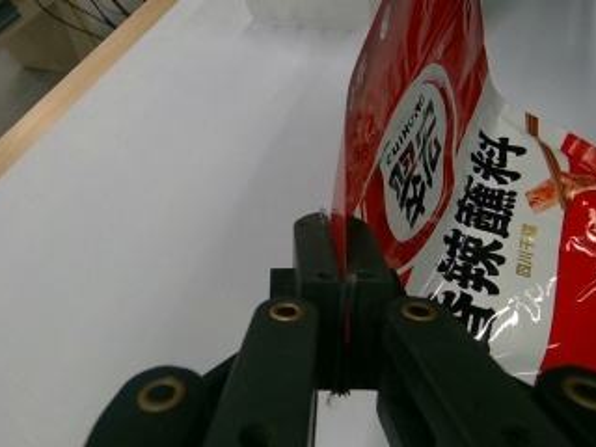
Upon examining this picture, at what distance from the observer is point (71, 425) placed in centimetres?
20.9

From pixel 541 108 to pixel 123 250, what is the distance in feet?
0.96

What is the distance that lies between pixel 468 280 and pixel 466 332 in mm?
136

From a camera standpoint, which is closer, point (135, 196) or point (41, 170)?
point (135, 196)

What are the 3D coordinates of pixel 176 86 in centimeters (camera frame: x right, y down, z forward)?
(-11.3, -12.6, 36.8)

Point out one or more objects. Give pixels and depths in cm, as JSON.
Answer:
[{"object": "white table", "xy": [121, 215], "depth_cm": 28.9}]

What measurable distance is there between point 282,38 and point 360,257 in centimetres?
34.4

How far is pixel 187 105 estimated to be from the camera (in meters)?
0.35

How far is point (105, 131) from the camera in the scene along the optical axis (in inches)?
13.76

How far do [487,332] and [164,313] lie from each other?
6.77 inches

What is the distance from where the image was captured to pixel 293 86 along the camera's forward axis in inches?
13.14

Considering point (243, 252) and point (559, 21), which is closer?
point (243, 252)

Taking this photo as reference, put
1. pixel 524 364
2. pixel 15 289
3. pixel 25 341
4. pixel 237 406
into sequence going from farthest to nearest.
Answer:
pixel 15 289
pixel 25 341
pixel 524 364
pixel 237 406

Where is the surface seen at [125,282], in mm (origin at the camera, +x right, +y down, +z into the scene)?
(-110, 38, 254)

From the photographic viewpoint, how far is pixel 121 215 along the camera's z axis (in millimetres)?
289

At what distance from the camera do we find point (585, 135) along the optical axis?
9.91 inches

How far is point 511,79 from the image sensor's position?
28.9 centimetres

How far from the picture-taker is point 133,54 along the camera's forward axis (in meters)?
0.41
